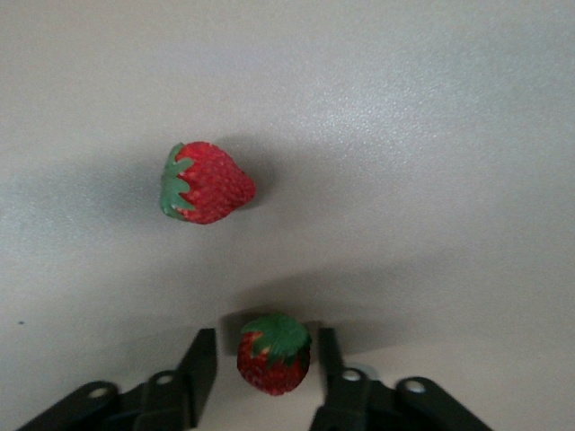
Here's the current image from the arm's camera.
The z-distance from the camera to pixel (296, 244) is 162 mm.
Looking through the camera, pixel (200, 336) is about 148 mm away.
The camera sees pixel (266, 285) at a depth of 166 mm.
Relative to the camera, pixel (46, 366) sits at a depth of 174 mm.
From the viewpoint of this photo, pixel (46, 233) is 161 mm away.
